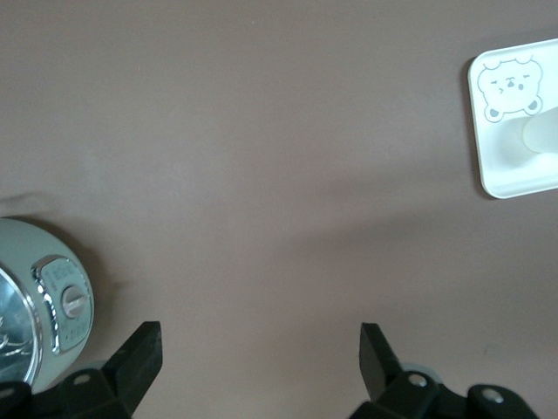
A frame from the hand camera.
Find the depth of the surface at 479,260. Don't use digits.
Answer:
Fifty-four centimetres.
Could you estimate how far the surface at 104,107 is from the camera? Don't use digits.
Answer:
Forty-eight centimetres.
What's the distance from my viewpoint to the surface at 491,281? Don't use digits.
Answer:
Fifty-four centimetres.
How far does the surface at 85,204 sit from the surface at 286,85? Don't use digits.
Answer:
Thirty-four centimetres.
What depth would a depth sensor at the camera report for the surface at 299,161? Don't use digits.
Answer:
Fifty-one centimetres.
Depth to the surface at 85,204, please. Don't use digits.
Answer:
Forty-nine centimetres.
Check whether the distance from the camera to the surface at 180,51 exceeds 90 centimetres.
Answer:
No.
